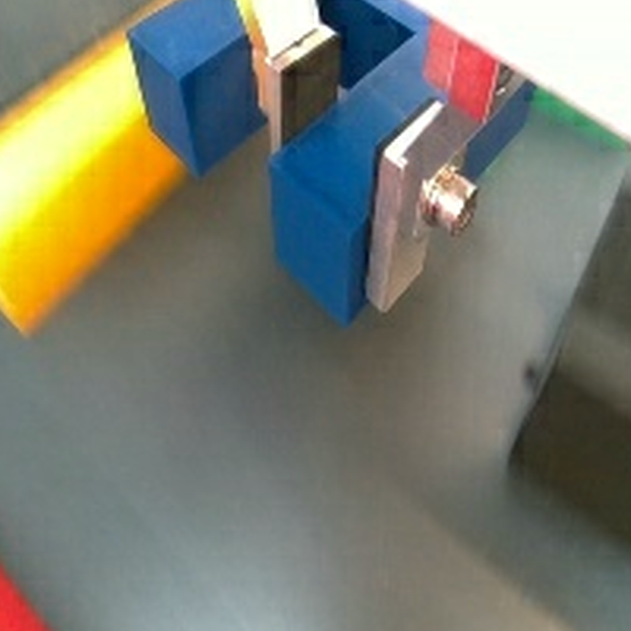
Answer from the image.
Let me know the depth of point (212,395).
Answer:
18.5 cm.
Let me know the depth of point (231,253).
Answer:
21.9 cm.
Let me know the depth of point (462,121).
Answer:
12.3 cm.
Let me know the depth of point (471,534).
Answer:
15.9 cm.
Let me know the depth of point (373,515).
Answer:
16.3 cm.
Let me know the depth of point (332,288).
Answer:
14.7 cm.
Find the depth of point (96,575).
Answer:
15.5 cm.
